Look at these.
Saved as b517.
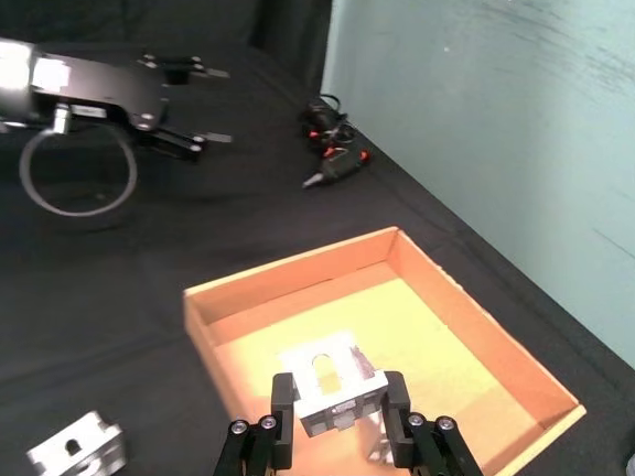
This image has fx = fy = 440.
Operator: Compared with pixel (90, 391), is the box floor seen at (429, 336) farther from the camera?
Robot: yes
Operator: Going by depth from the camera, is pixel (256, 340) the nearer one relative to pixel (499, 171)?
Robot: yes
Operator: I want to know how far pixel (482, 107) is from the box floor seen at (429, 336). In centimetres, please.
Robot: 55
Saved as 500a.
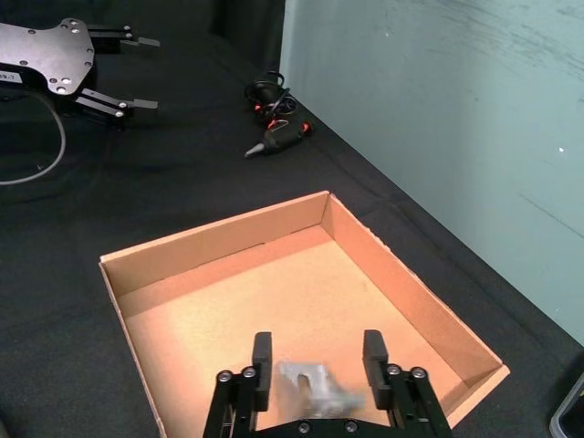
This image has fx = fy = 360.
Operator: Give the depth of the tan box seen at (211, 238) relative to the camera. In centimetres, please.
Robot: 29
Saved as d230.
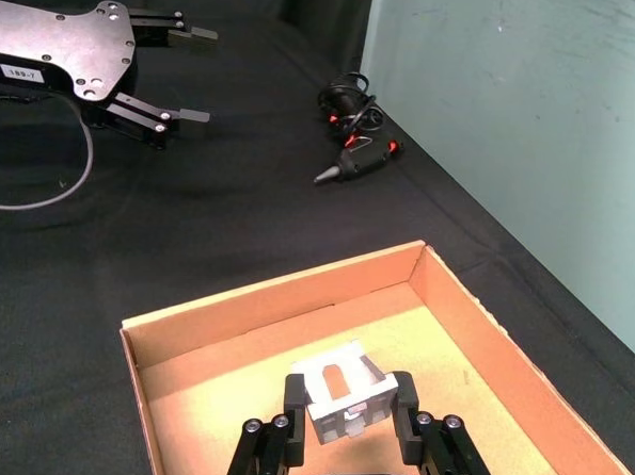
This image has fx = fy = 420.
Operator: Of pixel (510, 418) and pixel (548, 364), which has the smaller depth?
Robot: pixel (510, 418)
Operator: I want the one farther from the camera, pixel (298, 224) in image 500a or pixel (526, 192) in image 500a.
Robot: pixel (526, 192) in image 500a
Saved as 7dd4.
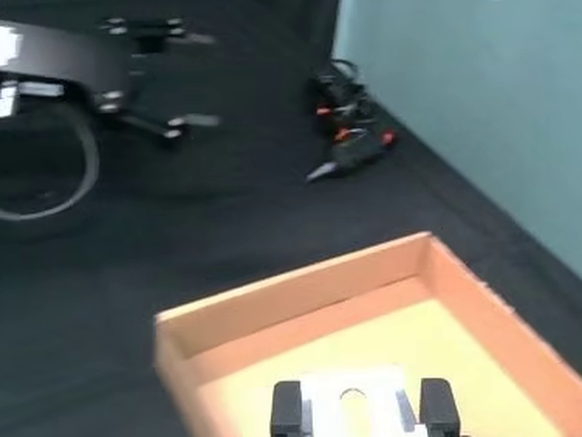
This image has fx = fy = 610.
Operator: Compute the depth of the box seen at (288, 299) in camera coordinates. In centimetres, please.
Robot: 39
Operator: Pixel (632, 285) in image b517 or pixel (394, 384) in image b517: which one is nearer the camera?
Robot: pixel (394, 384) in image b517
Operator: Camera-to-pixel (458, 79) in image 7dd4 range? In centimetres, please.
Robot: 94
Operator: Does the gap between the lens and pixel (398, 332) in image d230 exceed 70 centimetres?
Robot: no
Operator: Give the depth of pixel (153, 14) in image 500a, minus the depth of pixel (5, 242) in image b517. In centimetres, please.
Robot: 40
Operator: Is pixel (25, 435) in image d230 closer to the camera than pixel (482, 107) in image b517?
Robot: yes
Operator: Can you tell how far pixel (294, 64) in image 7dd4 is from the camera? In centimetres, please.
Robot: 71
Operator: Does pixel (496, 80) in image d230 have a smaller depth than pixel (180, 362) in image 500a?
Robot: no
